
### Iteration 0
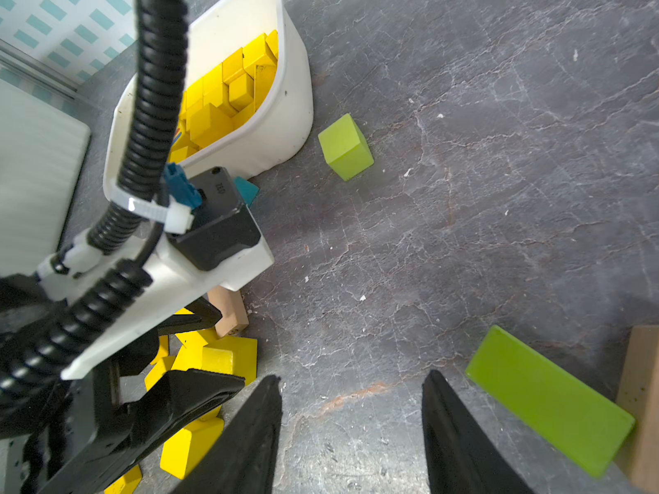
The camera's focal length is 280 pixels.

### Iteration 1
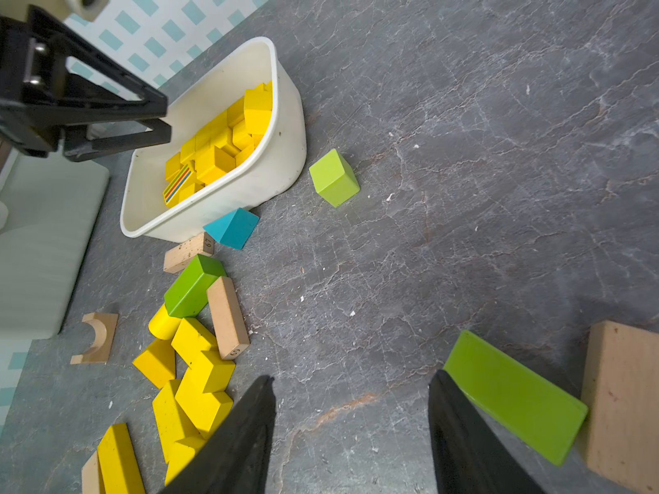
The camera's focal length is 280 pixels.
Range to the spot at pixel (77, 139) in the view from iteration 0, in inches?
20.9 inches
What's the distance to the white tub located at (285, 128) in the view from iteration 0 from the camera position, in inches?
9.2 inches
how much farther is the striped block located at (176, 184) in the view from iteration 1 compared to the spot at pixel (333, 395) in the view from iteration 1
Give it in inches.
6.4 inches
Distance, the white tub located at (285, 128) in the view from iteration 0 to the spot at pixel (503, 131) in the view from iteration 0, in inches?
6.5 inches
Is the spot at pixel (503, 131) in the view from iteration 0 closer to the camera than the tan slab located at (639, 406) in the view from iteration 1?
nope
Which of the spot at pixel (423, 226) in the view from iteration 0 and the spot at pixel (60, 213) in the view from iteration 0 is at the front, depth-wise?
the spot at pixel (423, 226) in the view from iteration 0
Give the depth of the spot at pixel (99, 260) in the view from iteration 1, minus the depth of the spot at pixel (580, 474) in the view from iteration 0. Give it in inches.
15.0 inches
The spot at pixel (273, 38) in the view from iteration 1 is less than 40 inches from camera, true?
yep
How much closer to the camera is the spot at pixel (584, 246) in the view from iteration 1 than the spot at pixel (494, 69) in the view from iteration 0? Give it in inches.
1.5 inches
